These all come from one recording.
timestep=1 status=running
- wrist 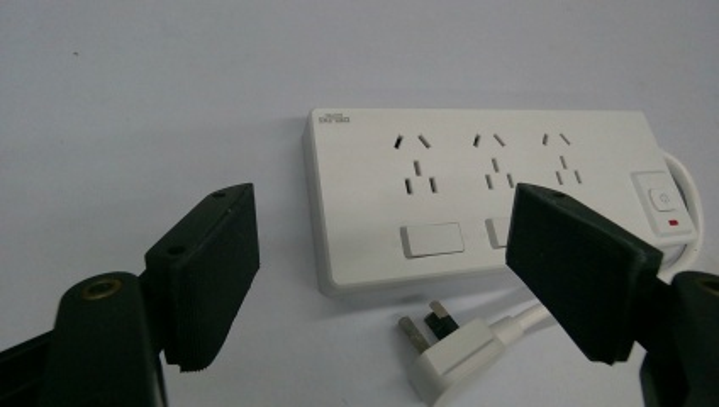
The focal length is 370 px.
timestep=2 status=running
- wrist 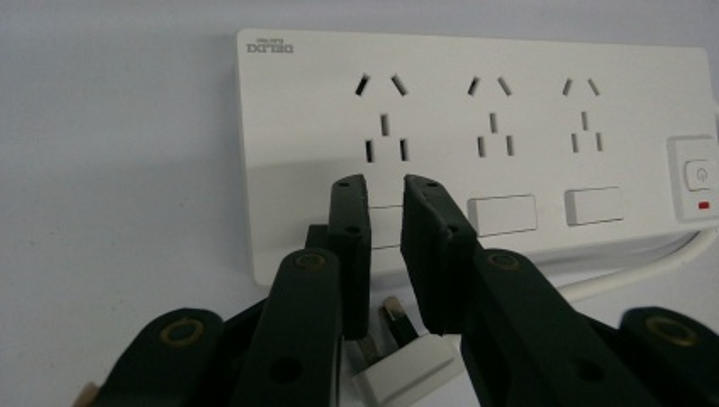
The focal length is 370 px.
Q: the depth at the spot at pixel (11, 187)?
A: 12.0 cm
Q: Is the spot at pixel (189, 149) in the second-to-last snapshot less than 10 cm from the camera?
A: No
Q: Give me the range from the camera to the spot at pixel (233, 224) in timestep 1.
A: 8.9 cm
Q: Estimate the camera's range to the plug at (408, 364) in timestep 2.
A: 11.9 cm
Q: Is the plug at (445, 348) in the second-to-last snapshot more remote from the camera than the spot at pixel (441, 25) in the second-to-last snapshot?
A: No
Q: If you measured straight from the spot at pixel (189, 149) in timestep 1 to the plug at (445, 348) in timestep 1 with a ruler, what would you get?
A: 14.7 cm
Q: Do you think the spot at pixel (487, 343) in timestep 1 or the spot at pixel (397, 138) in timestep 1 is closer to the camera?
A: The spot at pixel (487, 343) in timestep 1
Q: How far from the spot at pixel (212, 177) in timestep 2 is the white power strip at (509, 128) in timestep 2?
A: 11.4 cm
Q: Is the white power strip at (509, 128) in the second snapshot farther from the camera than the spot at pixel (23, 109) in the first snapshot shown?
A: No
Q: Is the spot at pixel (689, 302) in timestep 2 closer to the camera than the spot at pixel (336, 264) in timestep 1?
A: No
